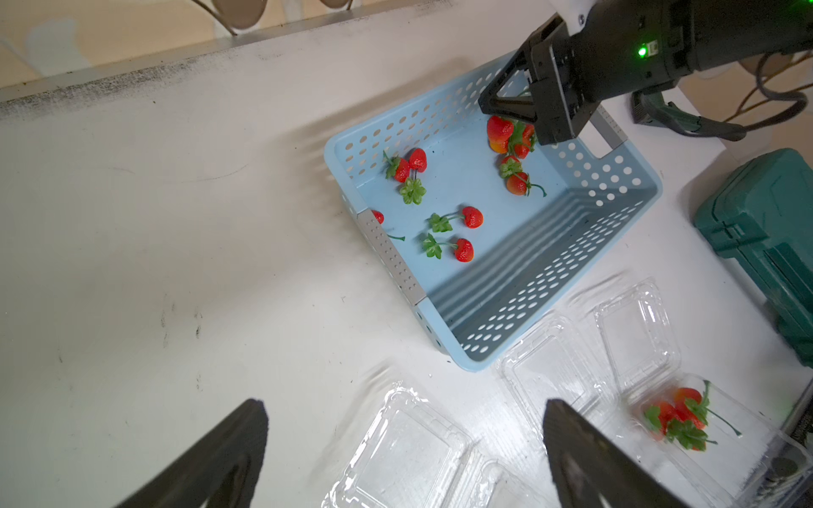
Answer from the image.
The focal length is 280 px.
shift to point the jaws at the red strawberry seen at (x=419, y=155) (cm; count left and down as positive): -2, -3
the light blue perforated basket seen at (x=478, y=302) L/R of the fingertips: right
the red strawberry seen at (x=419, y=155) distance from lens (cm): 33
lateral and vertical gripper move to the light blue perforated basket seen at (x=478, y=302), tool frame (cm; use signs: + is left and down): -8, 10
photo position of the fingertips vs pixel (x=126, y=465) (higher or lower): higher
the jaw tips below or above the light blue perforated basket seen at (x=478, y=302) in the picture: below
